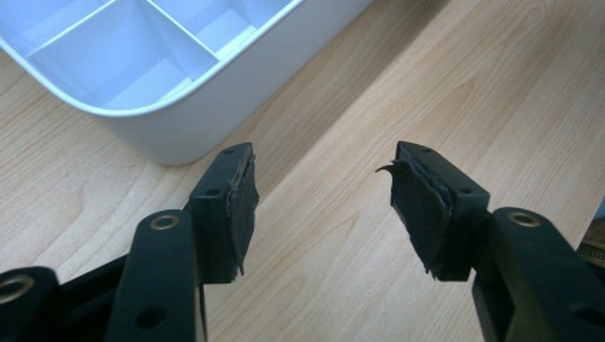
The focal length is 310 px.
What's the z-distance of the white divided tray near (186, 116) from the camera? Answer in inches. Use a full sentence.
From the lens, the white divided tray near (186, 116) is about 5.2 inches away.
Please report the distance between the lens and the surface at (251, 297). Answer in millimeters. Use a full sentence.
From the lens, the surface at (251, 297) is about 173 millimeters away.
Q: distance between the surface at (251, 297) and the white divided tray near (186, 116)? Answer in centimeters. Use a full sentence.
From the surface at (251, 297) to the white divided tray near (186, 116) it is 10.5 centimeters.
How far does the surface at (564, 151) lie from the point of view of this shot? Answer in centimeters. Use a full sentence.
Seen from the camera, the surface at (564, 151) lies at a depth of 22.5 centimeters.
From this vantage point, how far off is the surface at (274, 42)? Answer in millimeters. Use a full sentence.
The surface at (274, 42) is at a depth of 148 millimeters.
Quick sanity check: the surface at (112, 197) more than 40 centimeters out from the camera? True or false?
False.
